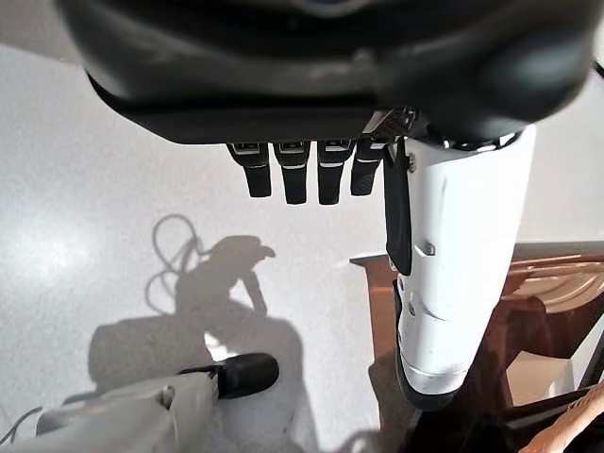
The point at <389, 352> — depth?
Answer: 61.8 cm
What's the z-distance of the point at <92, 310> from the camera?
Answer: 51.6 cm
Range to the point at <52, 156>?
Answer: 56.6 cm
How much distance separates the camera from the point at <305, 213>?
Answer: 65.8 cm
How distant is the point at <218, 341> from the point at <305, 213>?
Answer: 29.8 cm
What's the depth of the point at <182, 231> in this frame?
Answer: 58.6 cm
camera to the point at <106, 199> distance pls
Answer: 56.8 cm
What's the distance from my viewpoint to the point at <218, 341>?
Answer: 54.9 cm
